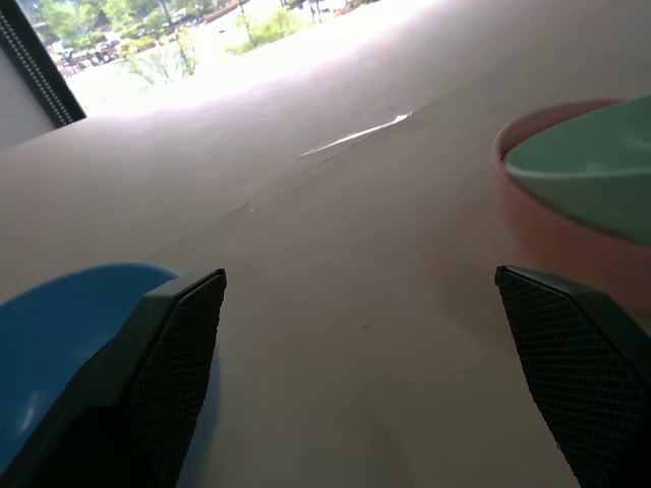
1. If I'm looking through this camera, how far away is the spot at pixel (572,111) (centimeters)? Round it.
I'd estimate 22 cm.
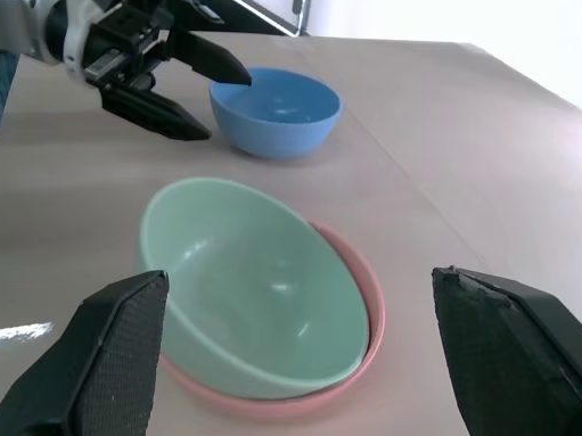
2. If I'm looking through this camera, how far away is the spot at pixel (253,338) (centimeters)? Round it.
I'd estimate 27 cm.
